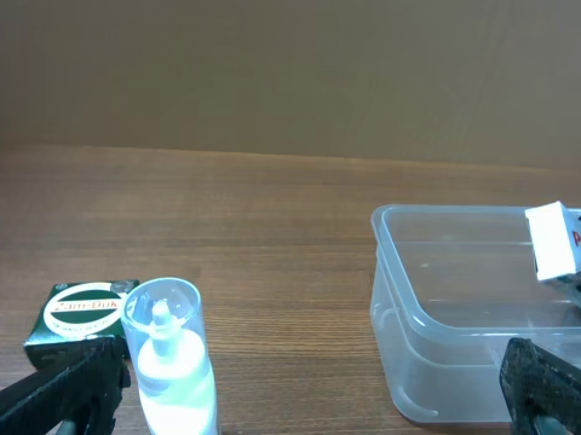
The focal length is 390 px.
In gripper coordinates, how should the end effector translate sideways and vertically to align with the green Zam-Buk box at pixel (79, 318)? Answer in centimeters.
Move 16.9 centimetres to the left and 11.5 centimetres down.
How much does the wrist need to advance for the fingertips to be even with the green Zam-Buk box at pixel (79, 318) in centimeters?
14.8 centimetres from the fingertips.
